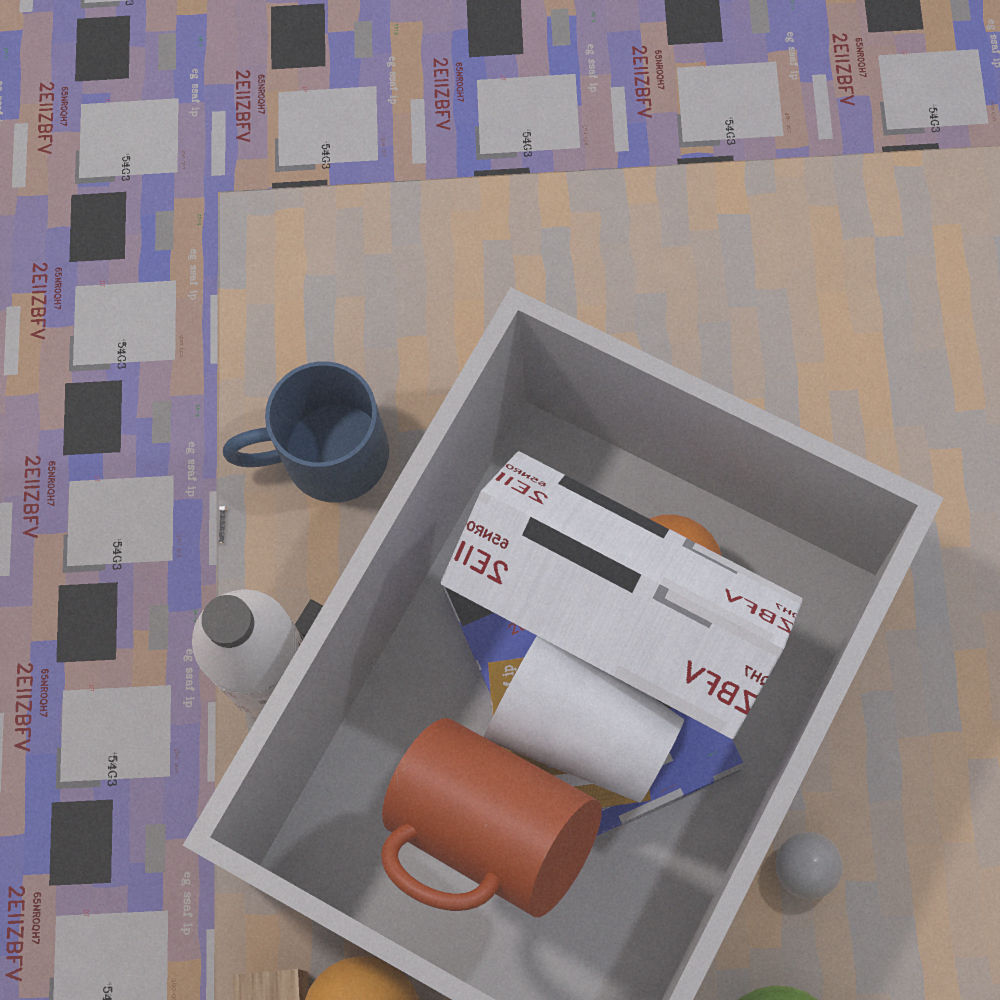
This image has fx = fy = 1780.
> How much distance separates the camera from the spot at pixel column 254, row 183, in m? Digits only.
2.381
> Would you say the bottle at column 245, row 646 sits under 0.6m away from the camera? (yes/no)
no
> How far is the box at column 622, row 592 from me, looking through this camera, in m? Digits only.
1.038
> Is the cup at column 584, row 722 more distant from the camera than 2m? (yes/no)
no
